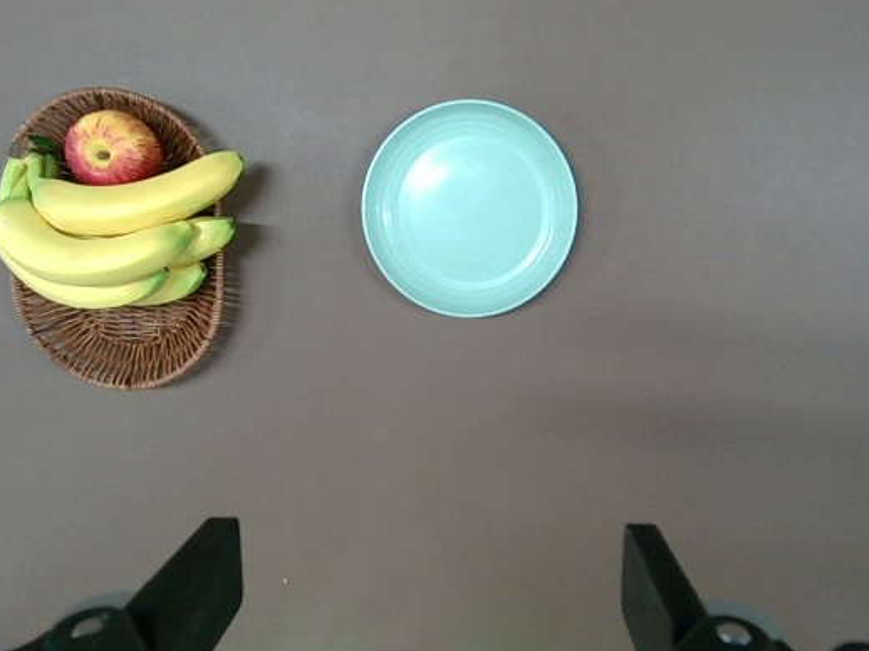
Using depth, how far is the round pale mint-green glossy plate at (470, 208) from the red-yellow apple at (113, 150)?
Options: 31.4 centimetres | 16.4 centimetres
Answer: 31.4 centimetres
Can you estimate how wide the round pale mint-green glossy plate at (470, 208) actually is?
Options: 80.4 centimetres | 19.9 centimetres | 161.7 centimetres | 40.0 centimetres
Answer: 19.9 centimetres
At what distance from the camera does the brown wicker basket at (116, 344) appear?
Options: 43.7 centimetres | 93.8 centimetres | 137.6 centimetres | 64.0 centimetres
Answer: 64.0 centimetres
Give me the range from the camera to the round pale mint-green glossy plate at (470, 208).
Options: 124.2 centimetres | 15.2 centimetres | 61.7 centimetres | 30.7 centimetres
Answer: 61.7 centimetres
